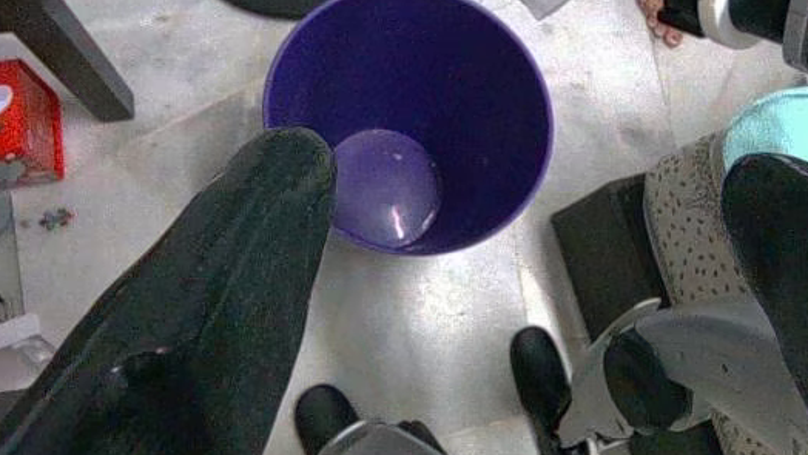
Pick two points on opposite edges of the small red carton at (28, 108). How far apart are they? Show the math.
Real span ≈ 13.1 cm
Edge pixels: (28, 67), (28, 182)
Span in the image = 182 - 67 = 115 px
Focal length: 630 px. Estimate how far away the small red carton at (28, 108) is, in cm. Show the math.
Depth = focal length × real span / span in the image = 630 × 13.1 / 115 = 71.8 cm
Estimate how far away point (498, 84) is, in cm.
68.5
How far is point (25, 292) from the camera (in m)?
0.699
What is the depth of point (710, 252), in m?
0.629
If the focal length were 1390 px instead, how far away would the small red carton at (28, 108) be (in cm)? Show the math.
Depth = focal length × real span / span in the image = 1390 × 13.1 / 115 = 158.3 cm
